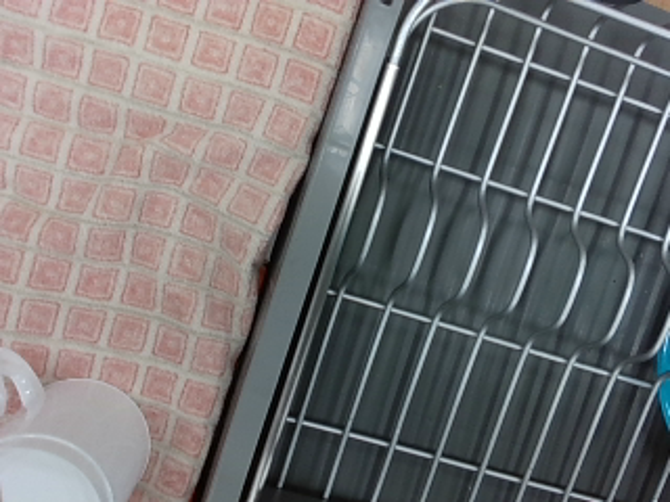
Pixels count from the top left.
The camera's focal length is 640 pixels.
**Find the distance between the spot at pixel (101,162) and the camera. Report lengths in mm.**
317 mm.

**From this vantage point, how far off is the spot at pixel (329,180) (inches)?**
12.0 in.

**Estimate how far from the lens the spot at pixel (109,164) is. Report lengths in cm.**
31.8 cm.

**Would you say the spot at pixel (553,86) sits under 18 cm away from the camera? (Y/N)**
N.

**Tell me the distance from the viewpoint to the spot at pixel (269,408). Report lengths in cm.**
32.5 cm.

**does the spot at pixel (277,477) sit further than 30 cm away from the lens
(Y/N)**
Y.

